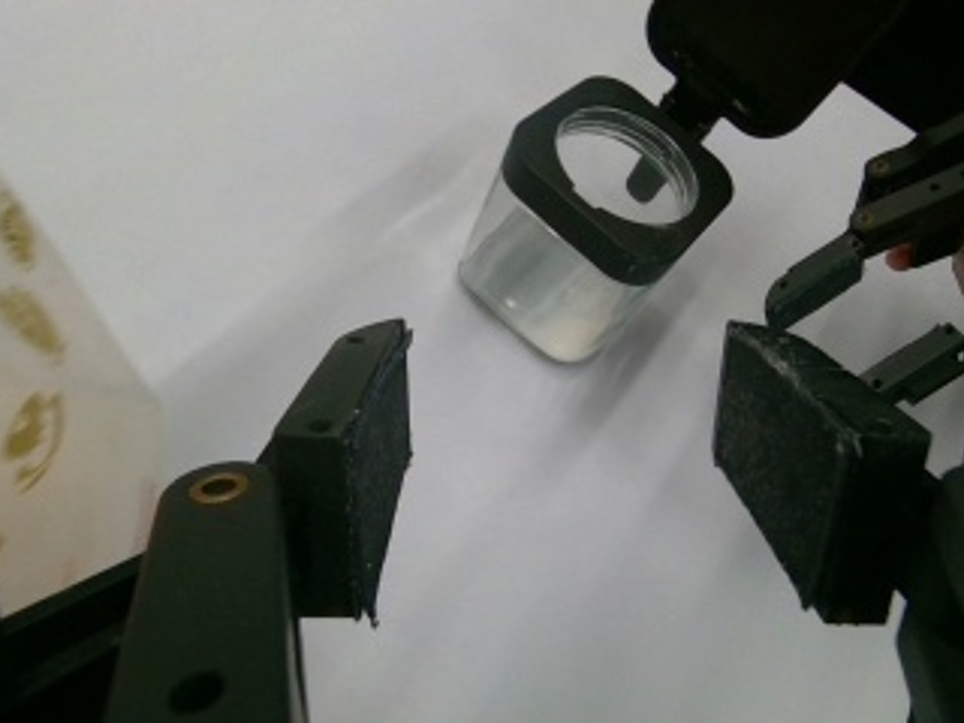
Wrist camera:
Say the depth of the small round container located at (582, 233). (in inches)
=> 8.7in
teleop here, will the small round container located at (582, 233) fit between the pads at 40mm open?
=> No
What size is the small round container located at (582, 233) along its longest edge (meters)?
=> 0.102m
